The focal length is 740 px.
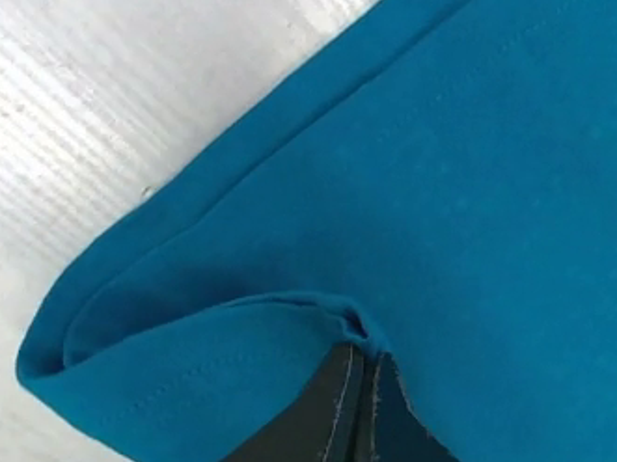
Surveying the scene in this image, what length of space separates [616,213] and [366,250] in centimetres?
6.8

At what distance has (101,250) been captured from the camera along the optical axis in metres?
0.183

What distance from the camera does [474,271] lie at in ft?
0.632

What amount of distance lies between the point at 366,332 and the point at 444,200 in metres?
0.042

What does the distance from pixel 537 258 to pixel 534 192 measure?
19 millimetres

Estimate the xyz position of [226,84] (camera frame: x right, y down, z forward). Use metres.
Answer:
(-0.018, -0.033, 0.175)

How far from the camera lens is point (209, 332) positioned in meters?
0.184

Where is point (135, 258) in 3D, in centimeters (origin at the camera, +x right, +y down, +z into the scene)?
(-4.2, 0.7, 18.4)

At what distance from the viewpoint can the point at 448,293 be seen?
0.194 metres

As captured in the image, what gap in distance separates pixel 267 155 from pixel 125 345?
5.8 cm

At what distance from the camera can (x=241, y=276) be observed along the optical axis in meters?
0.187

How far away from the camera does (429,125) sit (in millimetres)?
179

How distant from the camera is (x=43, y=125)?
0.575 ft

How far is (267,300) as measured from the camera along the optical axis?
0.183m

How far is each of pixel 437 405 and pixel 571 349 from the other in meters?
0.042

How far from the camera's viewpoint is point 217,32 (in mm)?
171

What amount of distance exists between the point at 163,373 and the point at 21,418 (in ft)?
0.141

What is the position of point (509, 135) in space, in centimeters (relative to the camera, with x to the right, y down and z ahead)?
(5.1, -2.4, 18.1)
